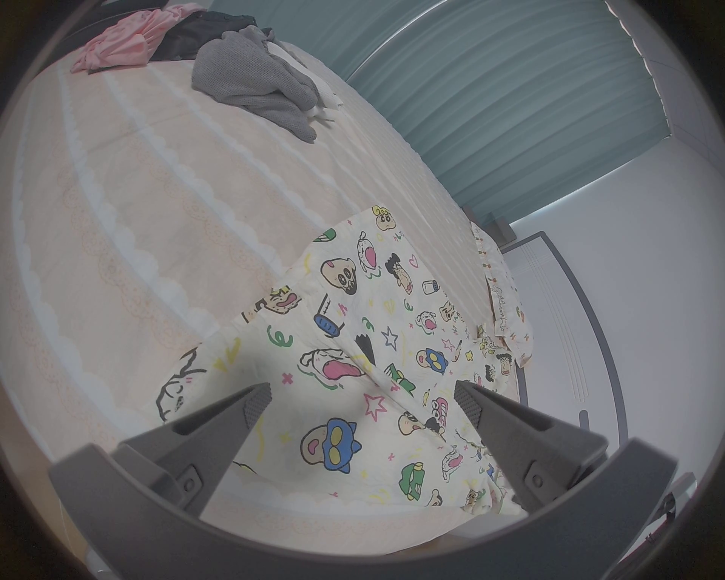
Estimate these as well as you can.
> Can you tell me which is farther away, the point at (498, 161) or the point at (372, 191)?
point at (498, 161)
> Which of the point at (216, 275) or the point at (284, 235) is the shorter distance from the camera?
point at (216, 275)
> Range to the point at (419, 113)? Give it in centimetres. Roughly is fine.
97
